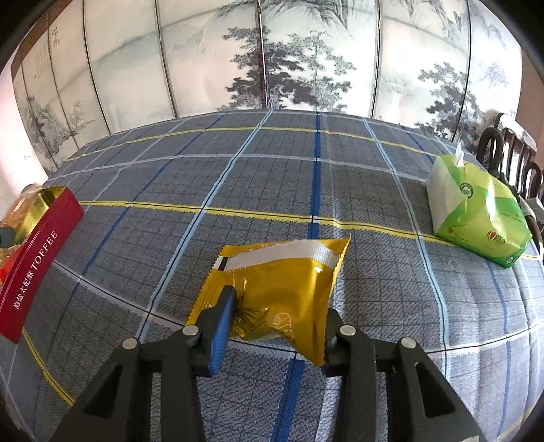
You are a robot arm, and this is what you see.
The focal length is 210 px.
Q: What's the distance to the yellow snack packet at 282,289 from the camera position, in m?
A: roughly 0.095 m
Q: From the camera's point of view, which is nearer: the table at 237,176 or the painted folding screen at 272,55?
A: the table
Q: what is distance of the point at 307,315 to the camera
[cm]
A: roughly 8.4 cm
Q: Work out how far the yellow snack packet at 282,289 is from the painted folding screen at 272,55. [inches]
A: roughly 35.4 in
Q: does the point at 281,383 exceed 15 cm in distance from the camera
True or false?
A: false
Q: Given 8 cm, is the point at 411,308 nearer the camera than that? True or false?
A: false
